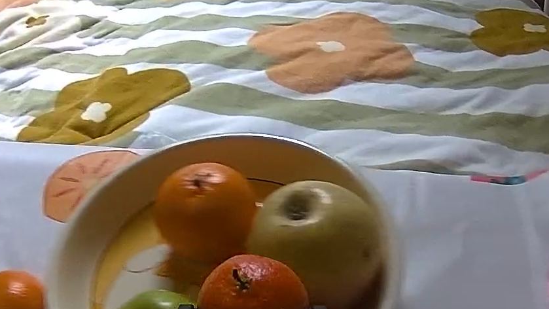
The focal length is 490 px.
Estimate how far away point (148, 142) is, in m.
0.525
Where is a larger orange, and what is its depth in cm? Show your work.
Pixel: (203, 211)
Edges: (187, 258), (220, 163)
Size in pixels = sqrt((220 - 187)**2 + (258 - 163)**2) = 101 px
True size ~ 5.7 cm
Depth = focal length * true size / size in pixels = 490 * 5.7 / 101 = 27.7 cm
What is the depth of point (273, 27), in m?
0.878
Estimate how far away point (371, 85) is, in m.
0.734
